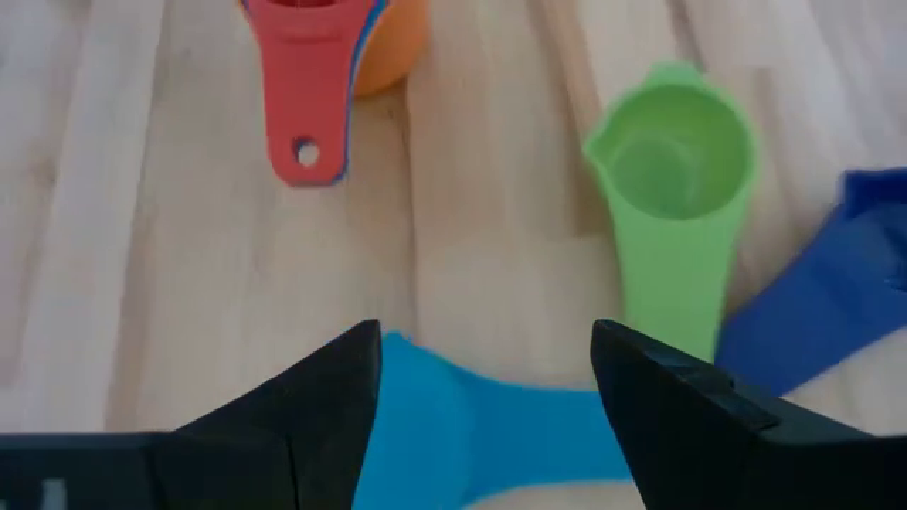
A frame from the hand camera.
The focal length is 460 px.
Which way should the gripper move sideways to back away from the handle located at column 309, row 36, left or right, from the camera's view?
A: right
B: left
A
If this photo were flipped horizontally, which side of the green cup would the handle appear on, left or right?
A: left
B: right
B
Suppose the green cup gets nudged to the right in the picture; would it end up more centred?
A: yes
B: no
B
